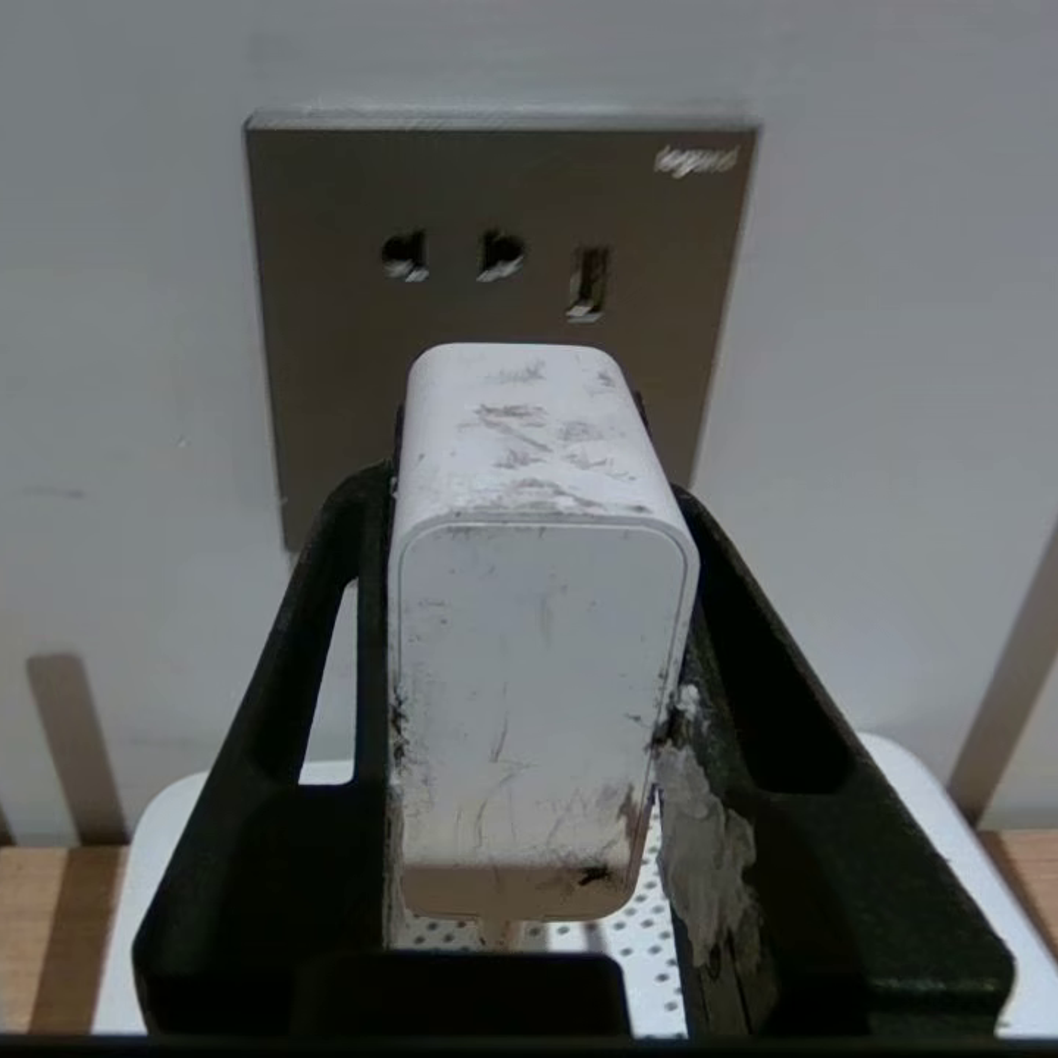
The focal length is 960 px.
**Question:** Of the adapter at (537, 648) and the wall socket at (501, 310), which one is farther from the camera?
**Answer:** the wall socket

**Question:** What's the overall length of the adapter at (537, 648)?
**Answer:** 6.9 centimetres

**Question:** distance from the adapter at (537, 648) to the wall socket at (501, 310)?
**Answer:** 10.5 centimetres

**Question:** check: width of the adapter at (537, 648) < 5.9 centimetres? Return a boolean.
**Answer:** true

